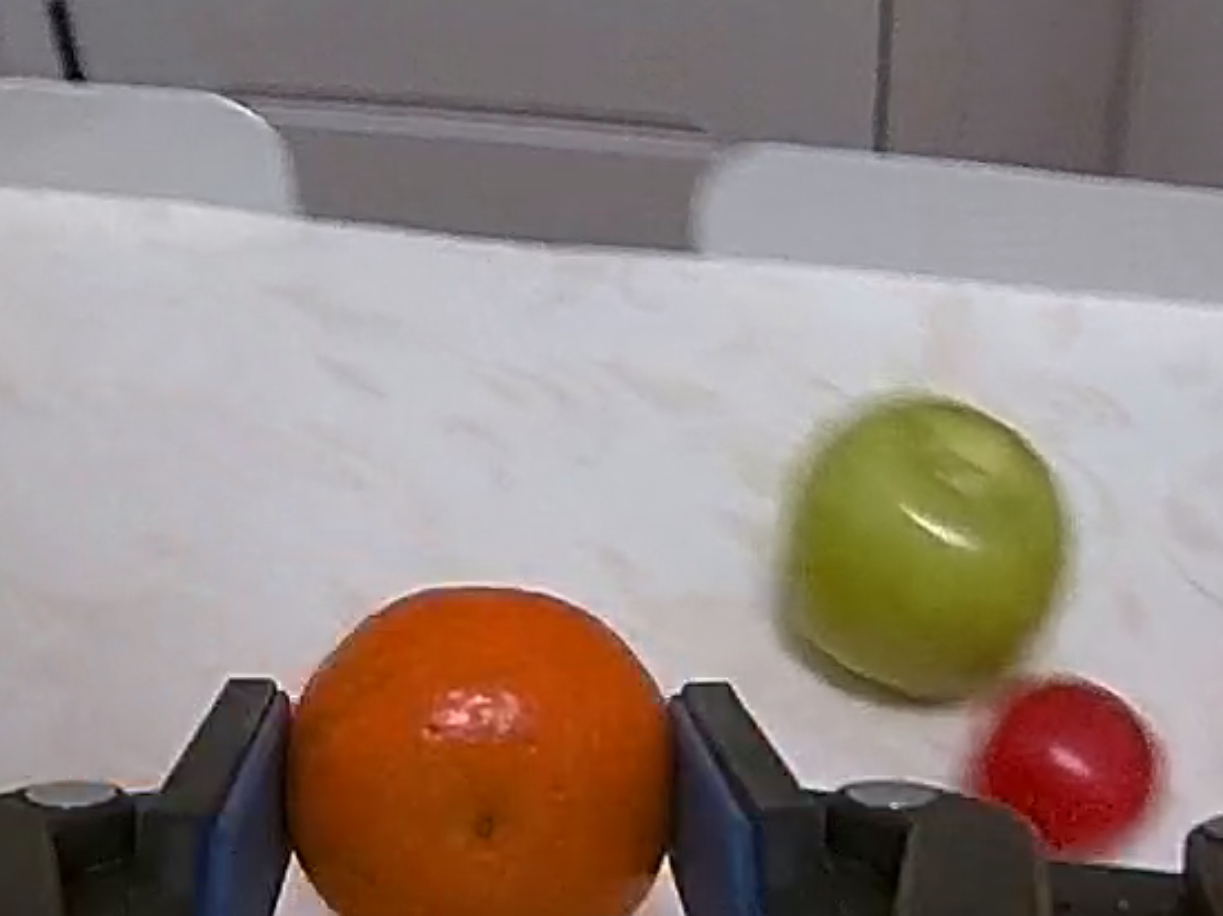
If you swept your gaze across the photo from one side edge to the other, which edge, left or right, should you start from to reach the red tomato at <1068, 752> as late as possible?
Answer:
left
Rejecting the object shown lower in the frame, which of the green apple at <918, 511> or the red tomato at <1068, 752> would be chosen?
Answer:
the green apple
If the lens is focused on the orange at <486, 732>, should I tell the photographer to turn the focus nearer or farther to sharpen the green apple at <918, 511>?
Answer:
farther
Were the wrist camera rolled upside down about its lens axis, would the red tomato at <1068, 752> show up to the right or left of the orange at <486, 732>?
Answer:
left
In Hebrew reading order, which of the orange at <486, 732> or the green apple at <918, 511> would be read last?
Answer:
the orange
